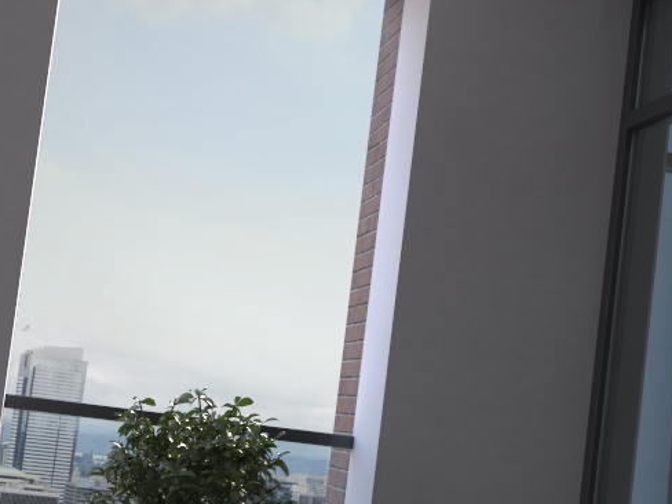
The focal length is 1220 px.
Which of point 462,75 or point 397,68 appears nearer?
point 462,75

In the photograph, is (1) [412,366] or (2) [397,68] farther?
(2) [397,68]

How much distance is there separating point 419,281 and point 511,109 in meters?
0.73

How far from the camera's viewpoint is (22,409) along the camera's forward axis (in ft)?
14.1

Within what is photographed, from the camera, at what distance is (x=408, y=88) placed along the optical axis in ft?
15.2

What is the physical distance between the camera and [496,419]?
4.40m

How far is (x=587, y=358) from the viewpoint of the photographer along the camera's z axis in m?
4.52

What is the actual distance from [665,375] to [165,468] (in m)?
1.67

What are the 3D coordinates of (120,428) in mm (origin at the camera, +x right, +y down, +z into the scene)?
(-728, 597, 4069)

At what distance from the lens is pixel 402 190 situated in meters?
4.48

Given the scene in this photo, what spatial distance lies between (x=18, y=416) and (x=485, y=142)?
77.1 inches

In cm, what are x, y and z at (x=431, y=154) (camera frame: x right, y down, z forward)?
(34, -35, 445)

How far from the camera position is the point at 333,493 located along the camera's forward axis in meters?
4.57

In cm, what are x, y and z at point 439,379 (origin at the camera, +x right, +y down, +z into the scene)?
(37, 46, 437)

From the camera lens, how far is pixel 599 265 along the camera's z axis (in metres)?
4.57

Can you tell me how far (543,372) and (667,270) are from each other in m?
0.60

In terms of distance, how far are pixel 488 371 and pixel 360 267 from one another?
759mm

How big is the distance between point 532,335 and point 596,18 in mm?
1214

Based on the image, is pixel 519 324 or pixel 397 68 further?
pixel 397 68

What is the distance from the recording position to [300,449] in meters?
4.56

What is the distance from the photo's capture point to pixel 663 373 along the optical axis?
408 centimetres
